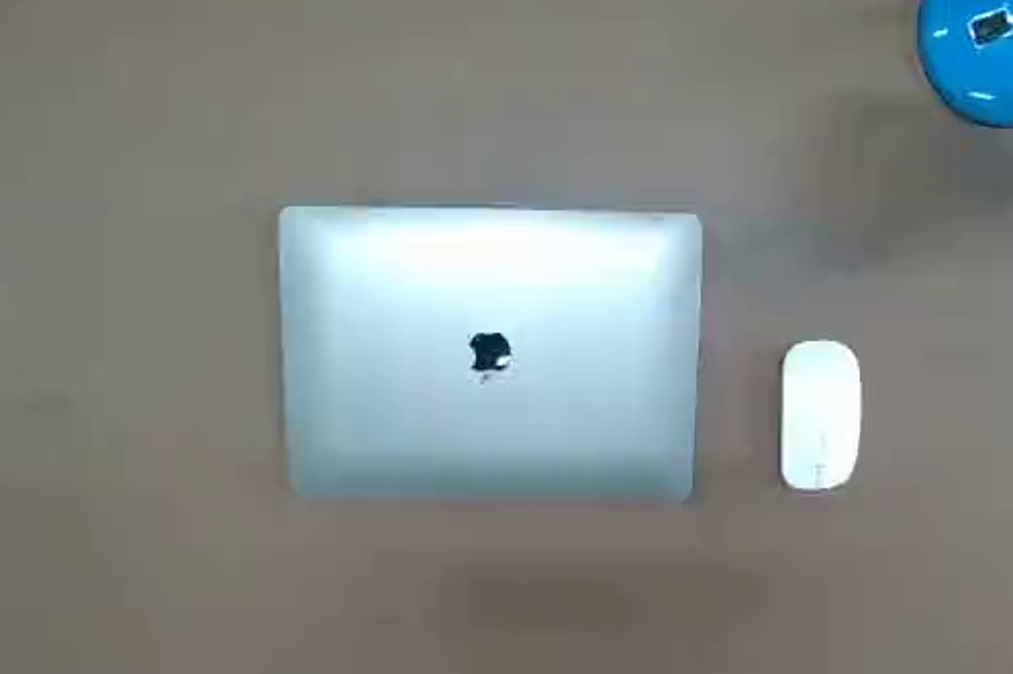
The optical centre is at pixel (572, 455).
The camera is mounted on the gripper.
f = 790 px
Input: What translation vector, in metres, points from the camera to the white mouse? Axes: x right, y down, z forward.
Output: (0.185, -0.032, 0.589)
Input: how far is the MacBook from the camera along each axis (x right, y down, z forward)? give three numbers in metres.
Output: (-0.059, -0.073, 0.582)
Input: If the camera's axes are x right, y down, z forward, what are the coordinates of the blue desk lamp relative to the camera, in metres?
Output: (0.300, -0.291, 0.544)
